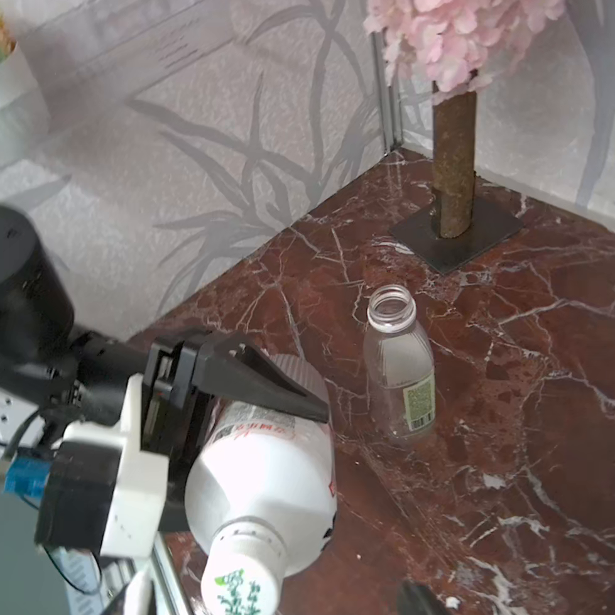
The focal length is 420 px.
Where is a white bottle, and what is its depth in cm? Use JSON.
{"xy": [262, 476], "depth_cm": 18.7}
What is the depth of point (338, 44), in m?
0.743
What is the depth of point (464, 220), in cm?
63.0
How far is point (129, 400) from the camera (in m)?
0.216
